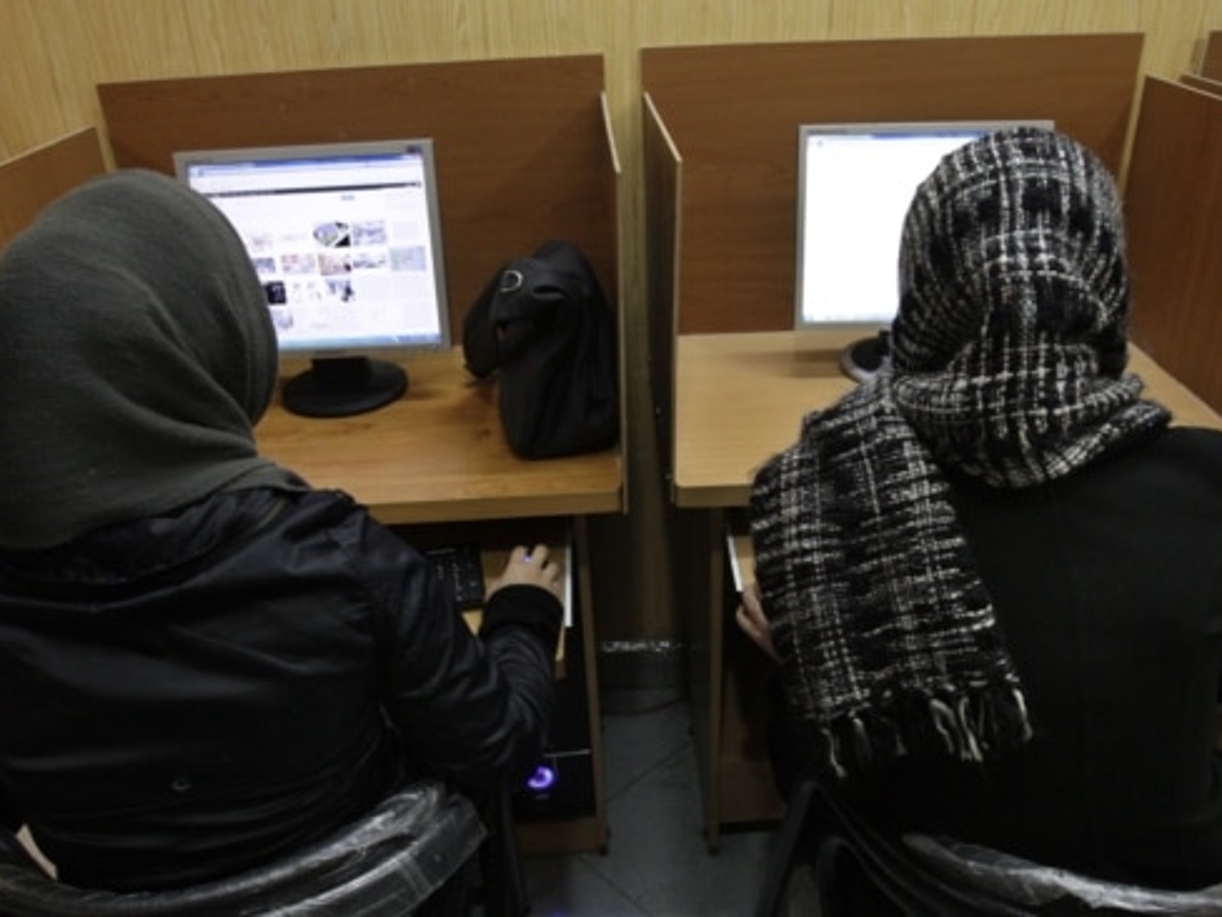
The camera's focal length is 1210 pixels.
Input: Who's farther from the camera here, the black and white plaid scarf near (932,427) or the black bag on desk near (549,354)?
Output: The black bag on desk.
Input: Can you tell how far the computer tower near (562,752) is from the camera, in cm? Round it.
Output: The computer tower near (562,752) sits about 192 centimeters away.
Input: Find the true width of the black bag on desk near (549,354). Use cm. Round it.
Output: roughly 28 centimeters
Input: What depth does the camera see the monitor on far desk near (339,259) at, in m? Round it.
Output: The monitor on far desk near (339,259) sits about 1.79 meters away.
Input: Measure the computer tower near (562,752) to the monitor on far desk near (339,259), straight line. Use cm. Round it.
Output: Close to 83 centimeters.
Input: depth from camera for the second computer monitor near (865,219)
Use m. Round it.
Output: Roughly 1.83 meters from the viewpoint.
